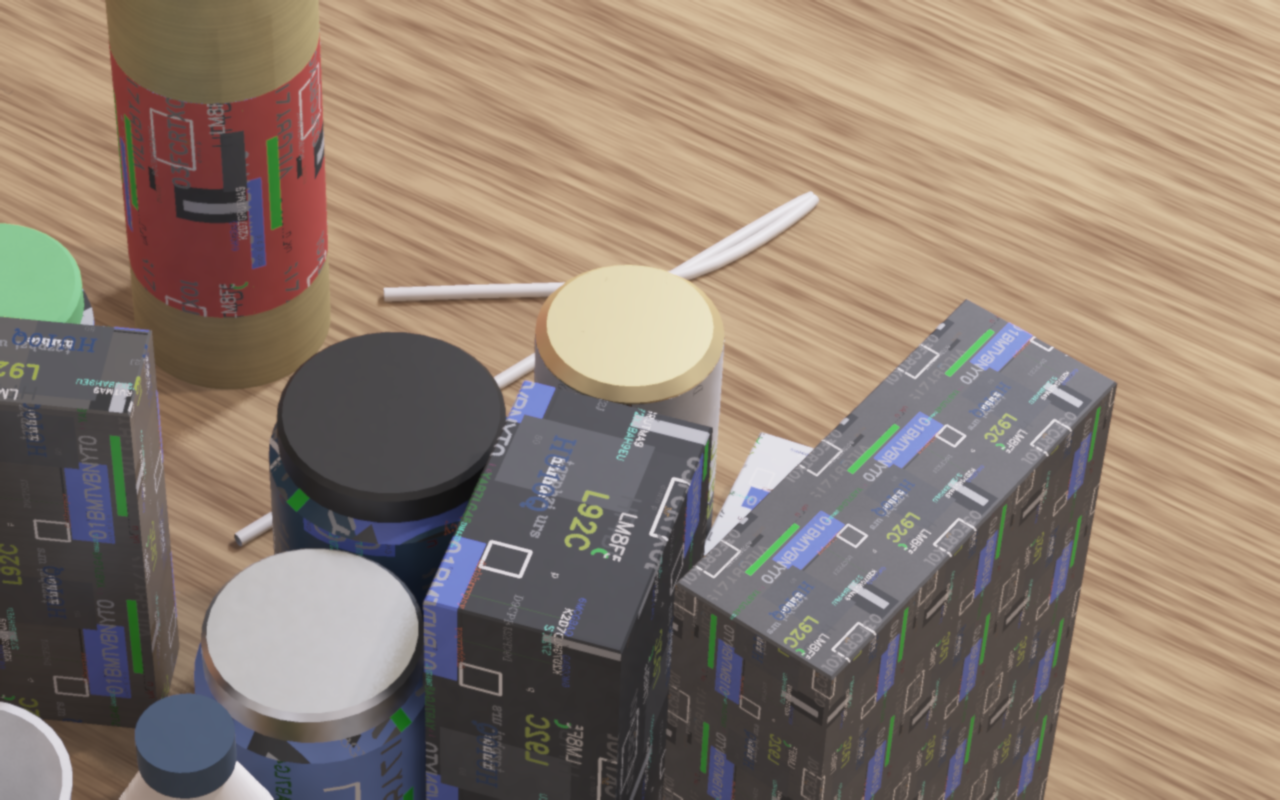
Prompt: how far away is the box seen at (564,604) from the camera in this shot
Report lengths in centimetres. No need to be exact. Reply in plain English.
Response: 124 cm, roughly.

Prompt: Which is the closer of the two, the spot at pixel (884,193) or the jar seen at (320,676)? Reply in plain English.
Response: Closer: the jar seen at (320,676)

Prompt: Which object lies further away from the lens, the spot at pixel (1229,589) or the spot at pixel (883,573)? Reply in plain English.
Response: The spot at pixel (1229,589) sits farther back.

Prompt: Which is more close to camera, the spot at pixel (622,26) or the spot at pixel (59,706)? Reply in plain English.
Response: The spot at pixel (59,706) is in front.

